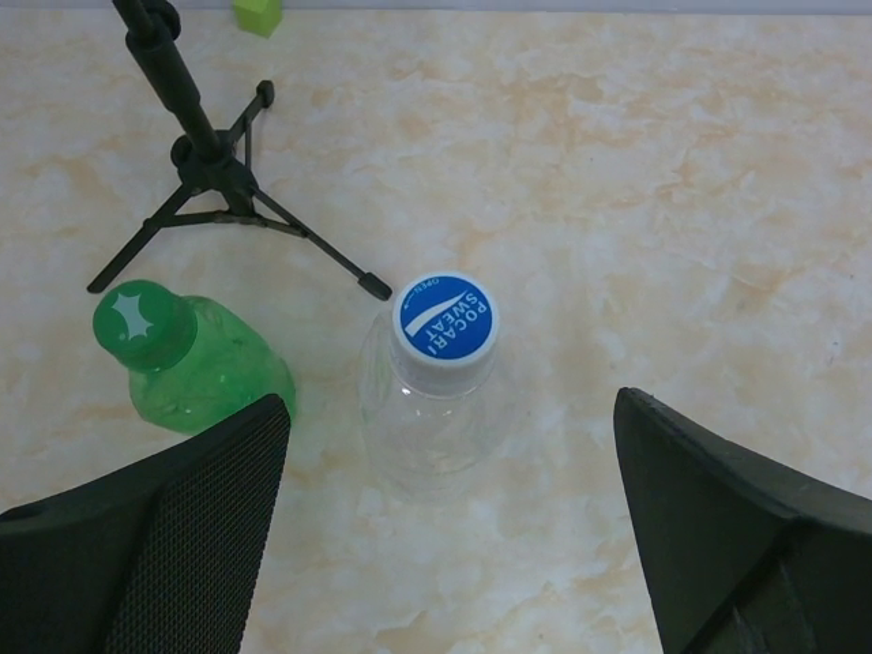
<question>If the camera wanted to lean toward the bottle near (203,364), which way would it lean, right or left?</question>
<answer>left</answer>
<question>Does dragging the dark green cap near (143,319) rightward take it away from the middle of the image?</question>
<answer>no</answer>
